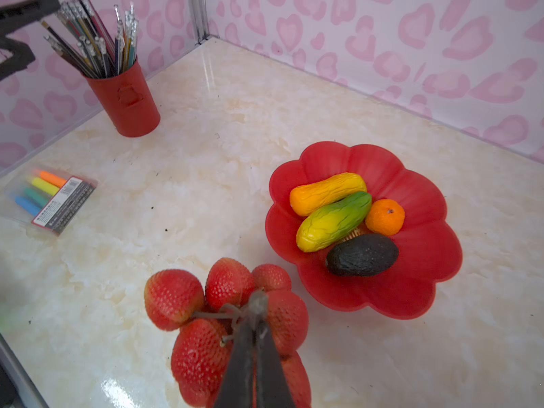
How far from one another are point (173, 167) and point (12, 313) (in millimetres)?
289

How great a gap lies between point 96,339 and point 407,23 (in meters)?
0.69

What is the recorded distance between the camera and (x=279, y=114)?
496 mm

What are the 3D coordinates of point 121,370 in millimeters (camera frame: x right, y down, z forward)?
(-179, 184, 255)

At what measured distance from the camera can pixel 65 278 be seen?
30.0 centimetres

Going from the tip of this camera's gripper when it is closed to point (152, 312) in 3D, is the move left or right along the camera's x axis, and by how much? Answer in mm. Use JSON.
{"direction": "left", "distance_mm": 48}

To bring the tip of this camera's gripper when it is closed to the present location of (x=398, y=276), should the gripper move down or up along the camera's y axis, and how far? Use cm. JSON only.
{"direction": "down", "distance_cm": 3.9}

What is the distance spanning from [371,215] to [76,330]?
422 millimetres

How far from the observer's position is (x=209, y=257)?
33.1cm

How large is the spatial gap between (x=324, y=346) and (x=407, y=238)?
187mm

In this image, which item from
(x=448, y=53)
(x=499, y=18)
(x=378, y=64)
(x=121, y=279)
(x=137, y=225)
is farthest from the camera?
(x=378, y=64)

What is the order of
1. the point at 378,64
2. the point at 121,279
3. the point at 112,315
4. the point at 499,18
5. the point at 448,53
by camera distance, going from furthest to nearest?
the point at 378,64 → the point at 448,53 → the point at 499,18 → the point at 121,279 → the point at 112,315

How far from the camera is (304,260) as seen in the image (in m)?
0.31

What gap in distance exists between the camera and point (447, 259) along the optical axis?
306 millimetres

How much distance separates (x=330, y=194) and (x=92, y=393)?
375mm

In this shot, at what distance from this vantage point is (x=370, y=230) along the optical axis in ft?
1.22

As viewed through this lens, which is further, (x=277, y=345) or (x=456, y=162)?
(x=456, y=162)

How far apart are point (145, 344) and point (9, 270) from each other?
0.780 feet

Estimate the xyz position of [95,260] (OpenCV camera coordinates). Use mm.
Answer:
(-261, 79, 315)

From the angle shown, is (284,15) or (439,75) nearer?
(439,75)

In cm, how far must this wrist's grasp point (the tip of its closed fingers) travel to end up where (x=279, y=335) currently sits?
1.8

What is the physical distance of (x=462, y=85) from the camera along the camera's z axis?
474 mm

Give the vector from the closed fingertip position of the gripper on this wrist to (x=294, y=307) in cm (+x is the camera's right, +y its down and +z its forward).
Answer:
(2.0, -0.3, 2.0)

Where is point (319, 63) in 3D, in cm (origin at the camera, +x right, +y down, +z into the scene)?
(11.5, -32.9, 58.6)

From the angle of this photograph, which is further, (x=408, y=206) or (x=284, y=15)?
(x=284, y=15)

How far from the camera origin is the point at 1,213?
33.7 centimetres

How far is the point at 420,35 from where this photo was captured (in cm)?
45.5
